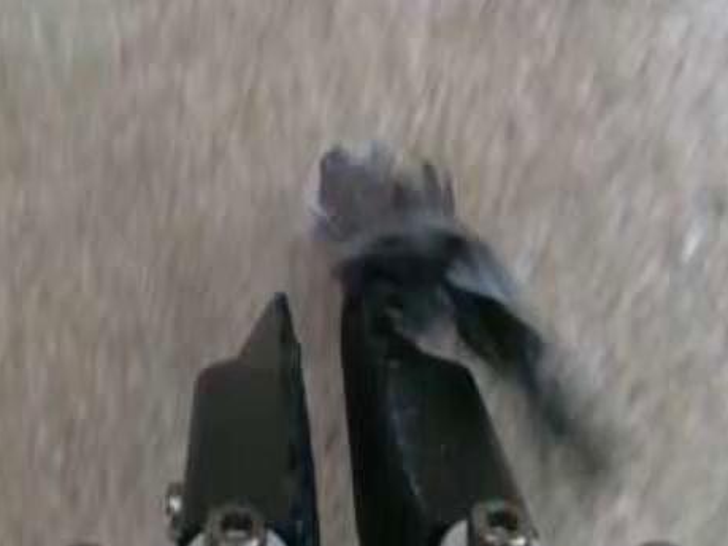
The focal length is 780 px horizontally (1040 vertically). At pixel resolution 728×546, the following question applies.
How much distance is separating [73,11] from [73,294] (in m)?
0.044

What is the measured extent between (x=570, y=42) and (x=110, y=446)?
10.2 cm

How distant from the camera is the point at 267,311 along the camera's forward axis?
12.9 centimetres

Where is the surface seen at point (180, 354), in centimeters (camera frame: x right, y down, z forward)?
(-3.4, 1.1, 13.8)

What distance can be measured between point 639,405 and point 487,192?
38mm

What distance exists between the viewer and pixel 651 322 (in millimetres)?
143

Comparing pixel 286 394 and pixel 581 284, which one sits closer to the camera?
pixel 286 394

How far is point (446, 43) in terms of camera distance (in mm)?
153

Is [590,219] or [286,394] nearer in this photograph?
[286,394]

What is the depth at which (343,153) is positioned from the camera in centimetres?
14.7

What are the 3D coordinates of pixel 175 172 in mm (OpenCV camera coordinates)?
(-36, -14, 146)

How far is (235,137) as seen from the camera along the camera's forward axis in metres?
0.148

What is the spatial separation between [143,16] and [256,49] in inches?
0.92

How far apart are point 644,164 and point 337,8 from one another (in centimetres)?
6.1

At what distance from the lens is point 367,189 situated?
0.462 ft

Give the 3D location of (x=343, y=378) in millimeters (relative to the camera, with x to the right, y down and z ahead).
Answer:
(-4, 14, 134)

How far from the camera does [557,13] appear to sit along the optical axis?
15.5 centimetres

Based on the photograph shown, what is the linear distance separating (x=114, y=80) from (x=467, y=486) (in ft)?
0.307

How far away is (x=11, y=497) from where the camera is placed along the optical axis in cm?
13.2

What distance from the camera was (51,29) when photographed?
0.496 ft

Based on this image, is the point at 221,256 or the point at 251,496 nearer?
the point at 251,496
